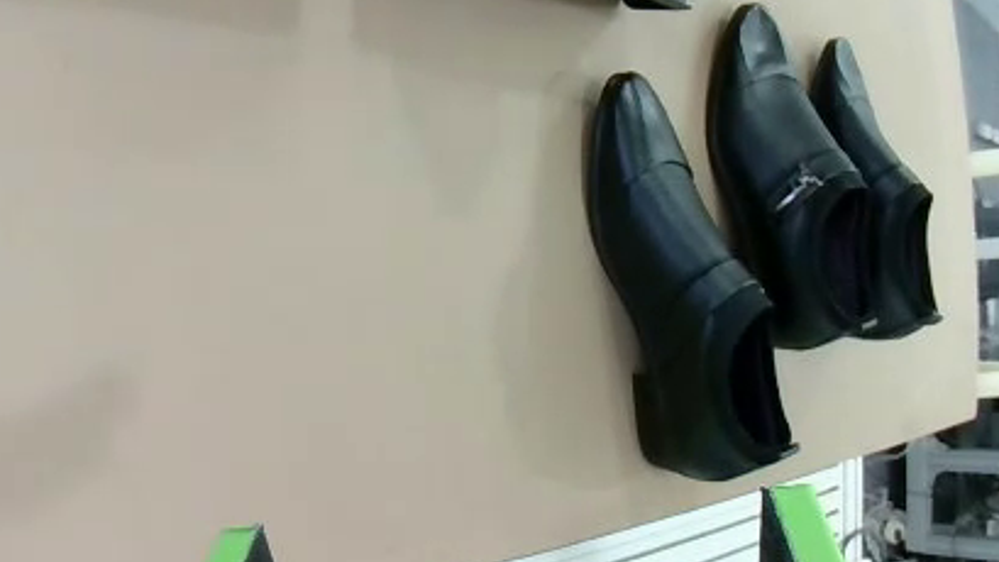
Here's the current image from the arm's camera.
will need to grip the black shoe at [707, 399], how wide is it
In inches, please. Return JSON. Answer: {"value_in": 3.2}
